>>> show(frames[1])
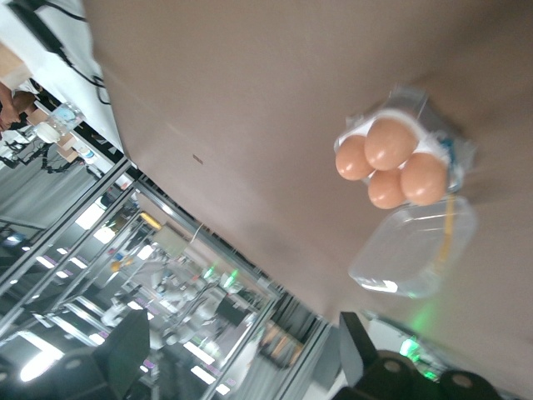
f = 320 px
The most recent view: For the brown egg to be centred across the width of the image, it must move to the left.
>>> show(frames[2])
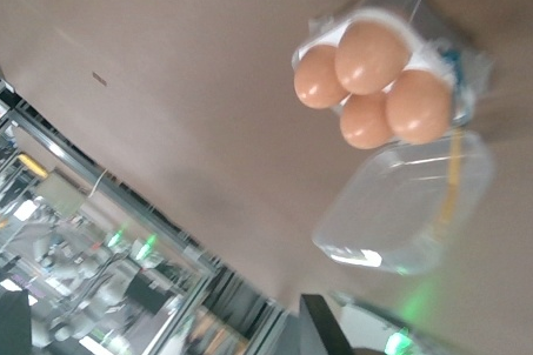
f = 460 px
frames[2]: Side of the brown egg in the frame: right.
